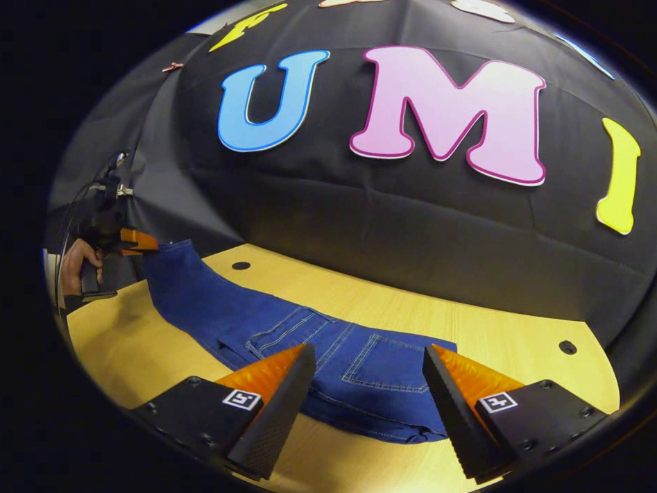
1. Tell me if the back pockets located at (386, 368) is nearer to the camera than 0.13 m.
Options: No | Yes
No
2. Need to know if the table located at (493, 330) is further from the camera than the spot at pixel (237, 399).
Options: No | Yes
Yes
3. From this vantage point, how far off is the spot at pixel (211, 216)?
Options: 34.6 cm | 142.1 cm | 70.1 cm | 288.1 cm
70.1 cm
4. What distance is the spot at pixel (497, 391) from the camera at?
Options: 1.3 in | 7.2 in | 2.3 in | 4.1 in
2.3 in
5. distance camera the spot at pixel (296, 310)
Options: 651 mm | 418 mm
418 mm
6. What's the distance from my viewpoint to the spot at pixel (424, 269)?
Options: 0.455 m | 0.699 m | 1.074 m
0.455 m
